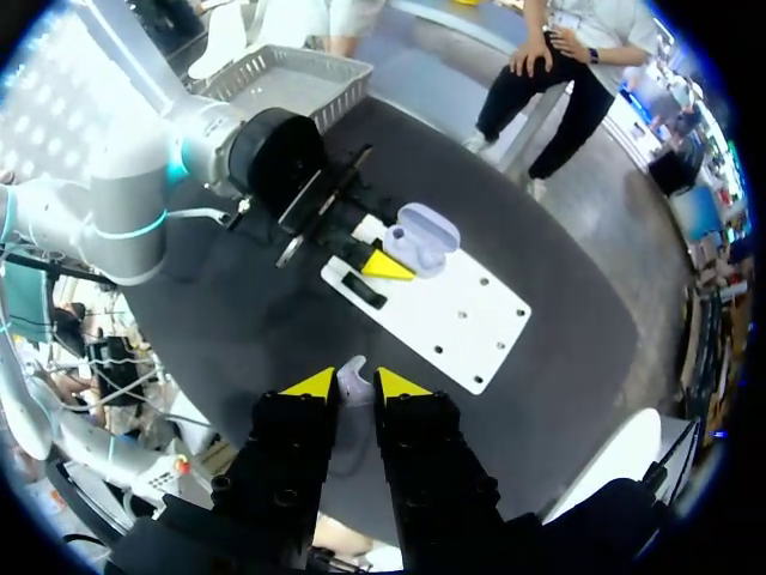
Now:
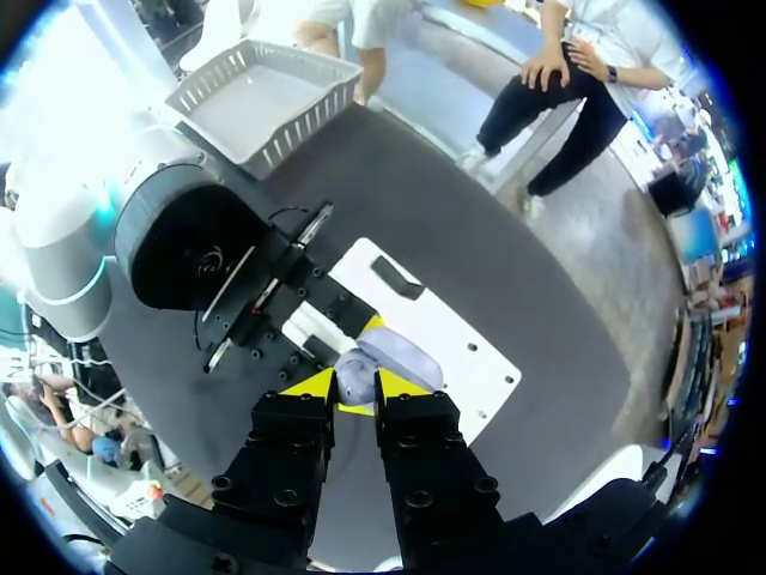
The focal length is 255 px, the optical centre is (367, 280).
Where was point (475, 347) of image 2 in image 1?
[487, 281]
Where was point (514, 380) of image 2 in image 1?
[525, 313]
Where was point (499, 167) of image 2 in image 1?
[500, 153]
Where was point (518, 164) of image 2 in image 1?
[518, 149]
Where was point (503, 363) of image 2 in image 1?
[514, 299]
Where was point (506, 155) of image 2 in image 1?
[505, 140]
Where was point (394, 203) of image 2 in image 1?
[408, 170]
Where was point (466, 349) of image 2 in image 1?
[478, 283]
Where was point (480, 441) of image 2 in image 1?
[502, 376]
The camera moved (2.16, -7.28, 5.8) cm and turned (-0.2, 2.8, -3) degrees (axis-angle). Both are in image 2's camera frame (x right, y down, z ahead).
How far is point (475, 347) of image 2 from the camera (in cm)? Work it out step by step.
Match in image 1: (487, 281)
Lens distortion: too large to triangulate
Depth ≈ 29.6 cm
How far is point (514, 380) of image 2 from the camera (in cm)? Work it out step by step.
Match in image 1: (525, 313)
Lens distortion: too large to triangulate
Depth ≈ 28.8 cm
